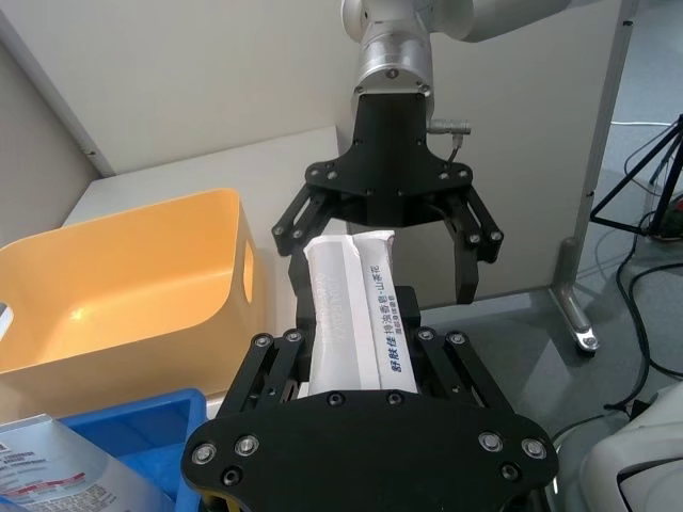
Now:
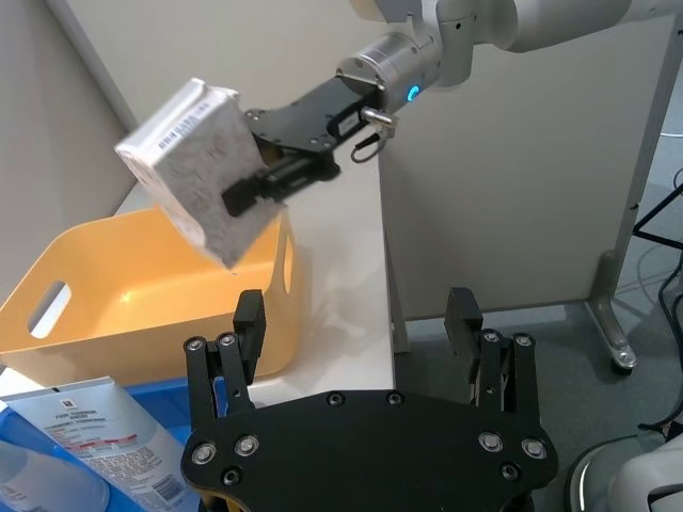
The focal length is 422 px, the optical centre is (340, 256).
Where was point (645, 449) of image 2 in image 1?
[611, 429]
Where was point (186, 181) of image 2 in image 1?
moved
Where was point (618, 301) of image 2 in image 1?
[579, 286]
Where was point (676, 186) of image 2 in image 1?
[626, 172]
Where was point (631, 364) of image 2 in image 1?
[594, 346]
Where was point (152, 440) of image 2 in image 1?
[103, 475]
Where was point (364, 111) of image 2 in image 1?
moved
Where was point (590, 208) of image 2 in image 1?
[549, 197]
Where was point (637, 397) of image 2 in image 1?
[601, 378]
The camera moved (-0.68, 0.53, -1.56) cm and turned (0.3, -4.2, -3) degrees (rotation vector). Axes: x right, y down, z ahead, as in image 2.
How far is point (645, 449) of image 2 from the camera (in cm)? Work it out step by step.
Match in image 1: (611, 429)
Lens distortion: small
With the camera's turn undone = (611, 429) rotated by (-0.3, 4.2, 3) degrees = (647, 456)
Disparity in y = 456 - 449 = 7 px, too small to triangulate
Depth: about 80.3 cm
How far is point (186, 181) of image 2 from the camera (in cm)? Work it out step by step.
Match in image 1: it moved, so can't triangulate
Depth: about 23.6 cm
